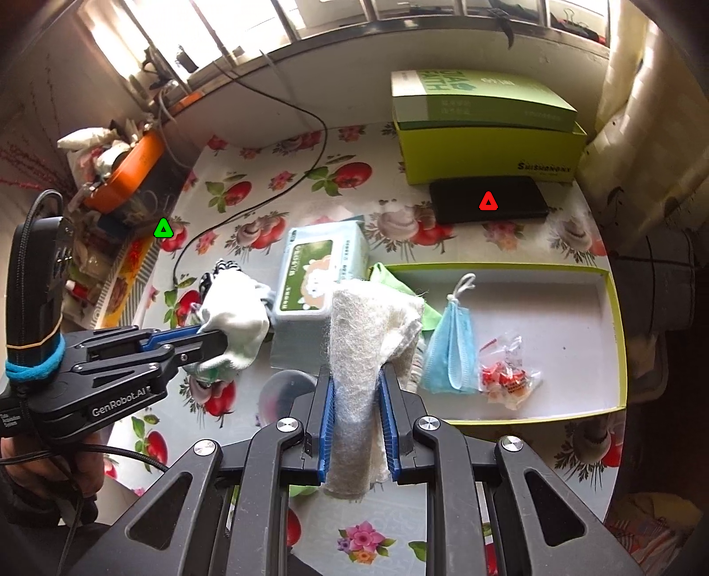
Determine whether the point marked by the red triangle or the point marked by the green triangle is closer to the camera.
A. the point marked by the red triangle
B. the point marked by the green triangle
A. the point marked by the red triangle
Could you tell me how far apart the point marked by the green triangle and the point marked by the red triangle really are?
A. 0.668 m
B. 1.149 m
A. 0.668 m
